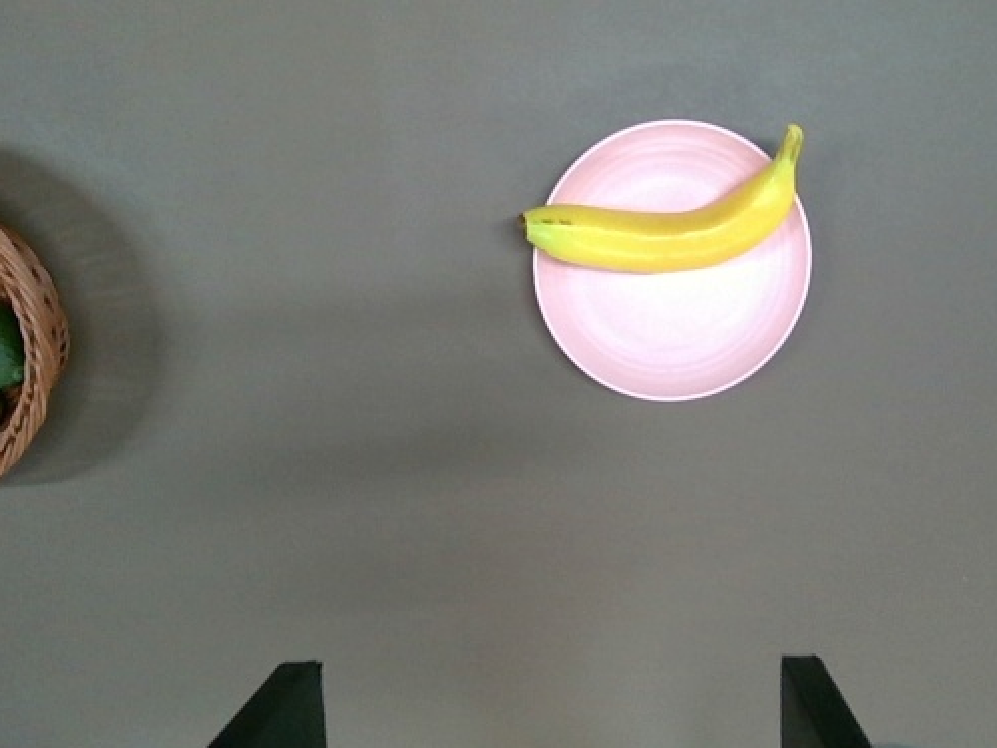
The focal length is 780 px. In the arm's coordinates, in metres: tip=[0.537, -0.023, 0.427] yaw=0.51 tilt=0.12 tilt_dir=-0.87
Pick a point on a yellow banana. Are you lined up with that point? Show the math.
Yellow banana: pixel (614, 240)
Where the gripper would land: (570, 338)
Error right in the picture ~ 0.031 m
Error up in the picture ~ 0.072 m
Picture right, in the arm's axes = (cos(yaw), sin(yaw)) = (cos(0.51), sin(0.51)) = (0.873, 0.488)
Picture up, in the arm's axes = (-sin(yaw), cos(yaw)) = (-0.488, 0.873)
Move = error right * picture right + error up * picture up = 0.031 * (0.873, 0.488) + 0.072 * (-0.488, 0.873) = (-0.008, 0.078) m
Target = tip + move = (0.537, -0.023) + (-0.008, 0.078) = (0.529, 0.055) m
Distance to move = sqrt((-0.008)**2 + 0.078**2) = 0.078 m
Lined up (within 0.02 m)? 0.078 >= 0.02, so no
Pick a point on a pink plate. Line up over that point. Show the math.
Pink plate: pixel (668, 336)
Where the gripper would land: (570, 338)
Error right in the picture ~ 0.072 m
Error up in the picture ~ -0.002 m
Picture right, in the arm's axes = (cos(yaw), sin(yaw)) = (cos(0.51), sin(0.51)) = (0.873, 0.488)
Picture up, in the arm's axes = (-sin(yaw), cos(yaw)) = (-0.488, 0.873)
Move = error right * picture right + error up * picture up = 0.072 * (0.873, 0.488) + (-0.002) * (-0.488, 0.873) = (0.064, 0.033) m
Target = tip + move = (0.537, -0.023) + (0.064, 0.033) = (0.601, 0.010) m
Distance to move = sqrt(0.064**2 + 0.033**2) = 0.072 m
Lined up already (within 0.02 m)? 0.072 >= 0.02, so no
